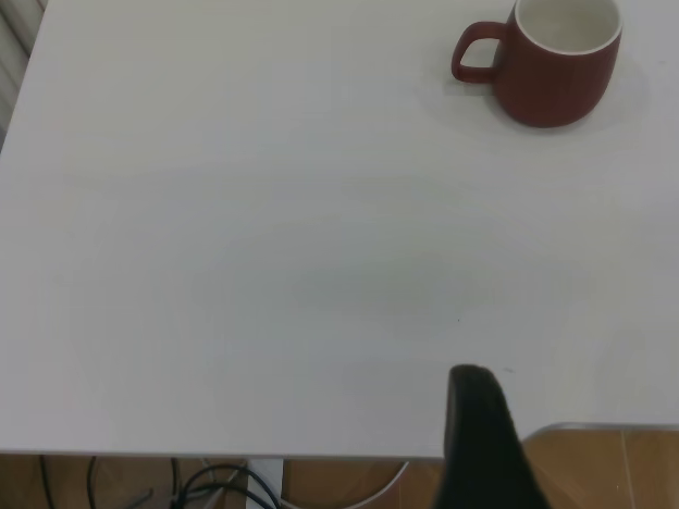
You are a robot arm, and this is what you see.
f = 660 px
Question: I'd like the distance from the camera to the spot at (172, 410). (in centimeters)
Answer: 47.6 cm.

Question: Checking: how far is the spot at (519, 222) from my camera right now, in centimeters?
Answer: 52.3 cm.

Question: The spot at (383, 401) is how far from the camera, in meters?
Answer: 0.467 m.

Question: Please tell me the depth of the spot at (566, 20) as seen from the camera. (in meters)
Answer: 0.521 m.

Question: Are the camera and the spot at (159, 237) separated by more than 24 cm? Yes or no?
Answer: Yes.

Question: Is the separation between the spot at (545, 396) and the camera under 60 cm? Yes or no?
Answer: Yes.

